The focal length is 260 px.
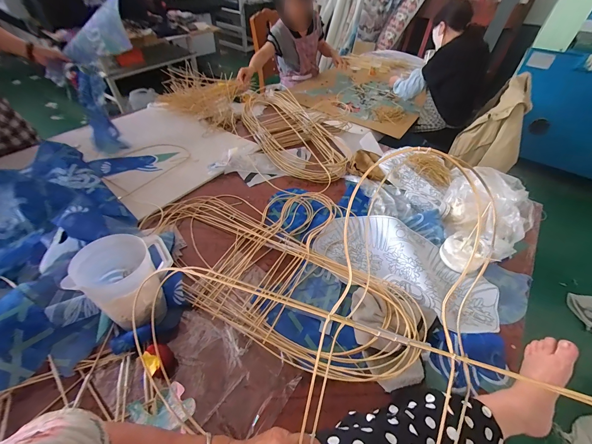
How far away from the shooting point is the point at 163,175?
105.4 centimetres

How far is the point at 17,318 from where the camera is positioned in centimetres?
54.9

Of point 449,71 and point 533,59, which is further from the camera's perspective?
point 533,59

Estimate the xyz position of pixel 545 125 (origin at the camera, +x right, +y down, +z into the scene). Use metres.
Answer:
(1.939, -0.745, 2.014)

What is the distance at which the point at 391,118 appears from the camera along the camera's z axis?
1.51 meters

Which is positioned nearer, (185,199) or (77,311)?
(77,311)

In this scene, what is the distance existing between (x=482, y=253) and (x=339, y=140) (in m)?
0.69

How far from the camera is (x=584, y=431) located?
3.349ft

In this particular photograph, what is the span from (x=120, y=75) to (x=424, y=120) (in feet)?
8.11

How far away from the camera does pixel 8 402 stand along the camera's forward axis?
516 millimetres

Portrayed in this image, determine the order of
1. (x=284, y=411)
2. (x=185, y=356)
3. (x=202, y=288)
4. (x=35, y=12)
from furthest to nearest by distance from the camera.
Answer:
(x=35, y=12)
(x=202, y=288)
(x=185, y=356)
(x=284, y=411)

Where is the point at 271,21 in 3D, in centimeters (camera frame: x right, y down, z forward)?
(-18.8, -151.9, 197.2)

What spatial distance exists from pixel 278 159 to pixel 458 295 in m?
0.80

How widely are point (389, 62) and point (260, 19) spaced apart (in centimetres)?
103.0

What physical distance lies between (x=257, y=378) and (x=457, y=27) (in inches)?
71.83

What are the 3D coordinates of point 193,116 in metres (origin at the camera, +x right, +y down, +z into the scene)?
(-0.517, -0.529, 1.306)

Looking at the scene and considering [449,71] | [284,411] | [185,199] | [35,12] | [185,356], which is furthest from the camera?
[35,12]

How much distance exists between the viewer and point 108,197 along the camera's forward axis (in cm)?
88.2

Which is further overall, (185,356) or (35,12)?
(35,12)

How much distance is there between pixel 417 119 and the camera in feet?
5.17

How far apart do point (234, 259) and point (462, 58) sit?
1558mm

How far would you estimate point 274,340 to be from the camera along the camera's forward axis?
1.936 ft

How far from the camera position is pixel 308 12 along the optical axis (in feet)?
5.40
